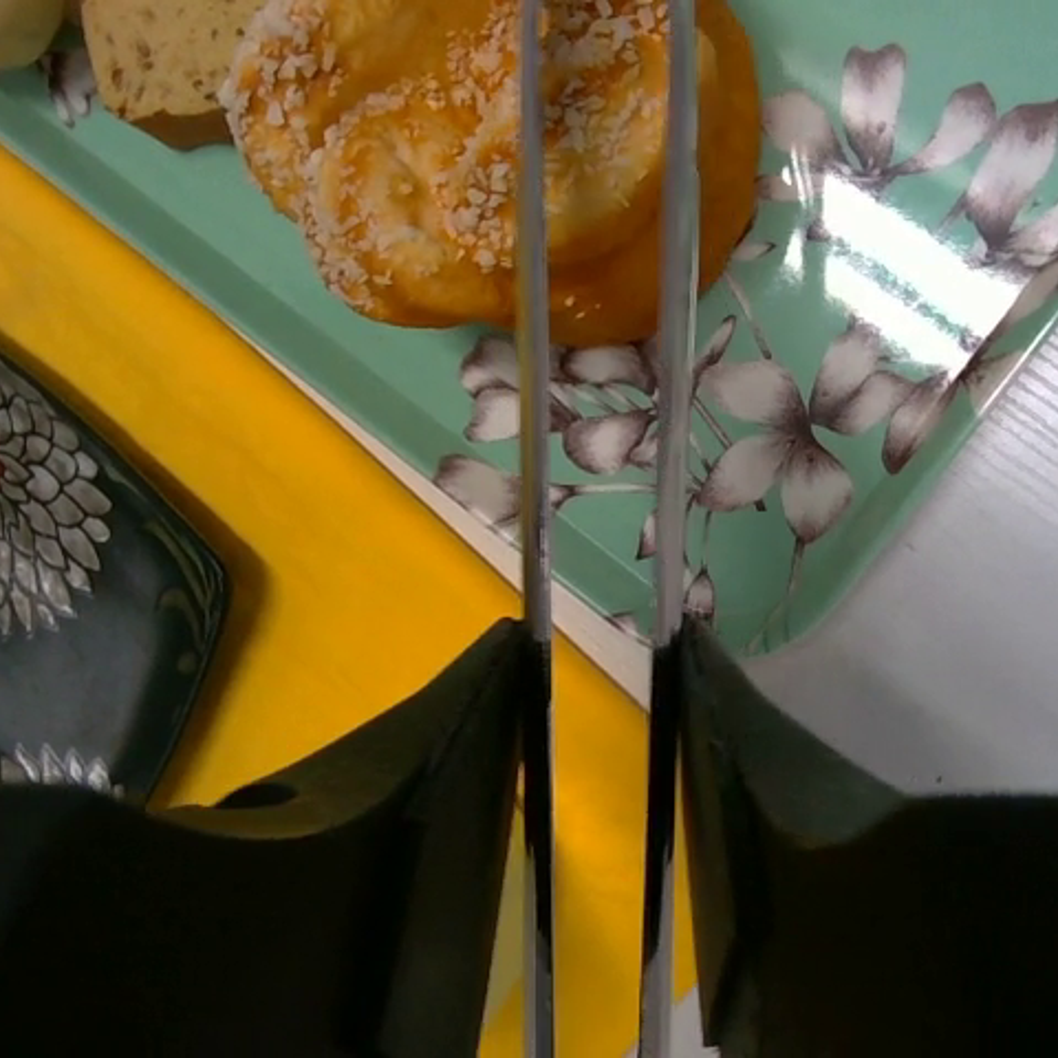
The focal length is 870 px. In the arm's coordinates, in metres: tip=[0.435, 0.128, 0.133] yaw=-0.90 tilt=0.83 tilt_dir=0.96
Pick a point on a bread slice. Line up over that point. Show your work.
Bread slice: pixel (162, 56)
Going straight down, the gripper lands at: (730, 564)
Error right in the image: about -0.176 m
Error up in the image: about 0.154 m
Image right, in the arm's axes = (cos(yaw), sin(yaw)) = (cos(-0.90), sin(-0.90)) = (0.622, -0.783)
Image up, in the arm's axes = (-sin(yaw), cos(yaw)) = (0.783, 0.622)
Move = error right * image right + error up * image up = -0.176 * (0.622, -0.783) + 0.154 * (0.783, 0.622) = (0.011, 0.234) m
New position = tip + move = (0.435, 0.128) + (0.011, 0.234) = (0.446, 0.362) m
Distance to move = sqrt(0.011^2 + 0.234^2) = 0.234 m
Lined up to begin with (within 0.02 m)? 0.234 >= 0.02, so no
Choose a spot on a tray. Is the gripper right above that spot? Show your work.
Tray: pixel (964, 155)
Going straight down, the gripper lands at: (730, 564)
Error right in the image: about 0.061 m
Error up in the image: about 0.110 m
Image right, in the arm's axes = (cos(yaw), sin(yaw)) = (cos(-0.90), sin(-0.90)) = (0.622, -0.783)
Image up, in the arm's axes = (-sin(yaw), cos(yaw)) = (0.783, 0.622)
Move = error right * image right + error up * image up = 0.061 * (0.622, -0.783) + 0.110 * (0.783, 0.622) = (0.124, 0.021) m
New position = tip + move = (0.435, 0.128) + (0.124, 0.021) = (0.559, 0.149) m
Distance to move = sqrt(0.124^2 + 0.021^2) = 0.126 m
Lined up (within 0.02 m)? 0.126 >= 0.02, so no
